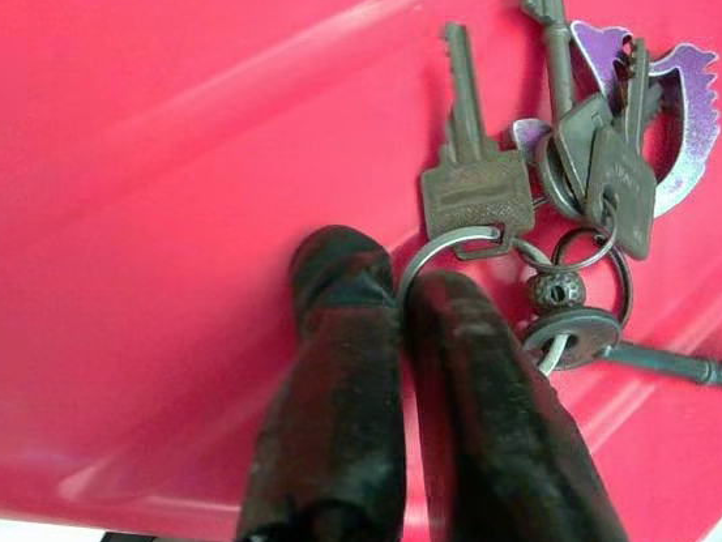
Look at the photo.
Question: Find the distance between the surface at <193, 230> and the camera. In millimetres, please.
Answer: around 96 mm

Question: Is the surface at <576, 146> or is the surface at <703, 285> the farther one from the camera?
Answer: the surface at <703, 285>

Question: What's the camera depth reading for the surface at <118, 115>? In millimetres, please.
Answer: around 93 mm

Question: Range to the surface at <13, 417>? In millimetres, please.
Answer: around 84 mm

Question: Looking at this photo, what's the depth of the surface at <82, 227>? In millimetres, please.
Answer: around 90 mm

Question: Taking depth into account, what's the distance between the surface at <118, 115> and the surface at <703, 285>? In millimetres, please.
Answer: around 139 mm

